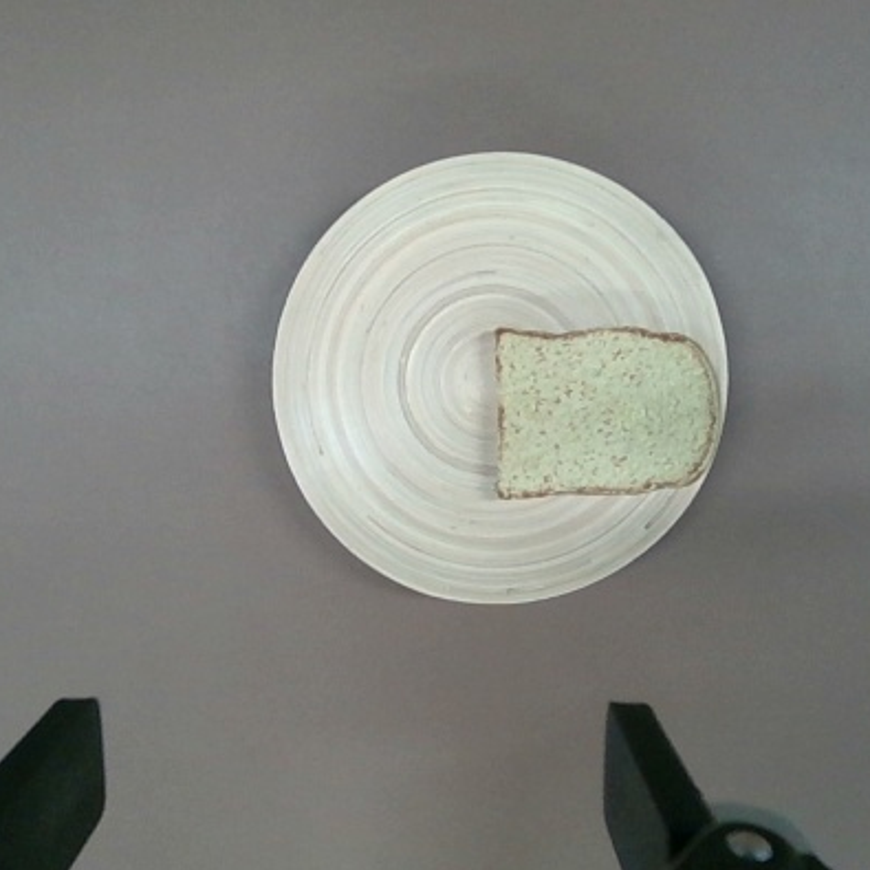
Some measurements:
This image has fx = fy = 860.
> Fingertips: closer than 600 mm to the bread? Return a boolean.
True
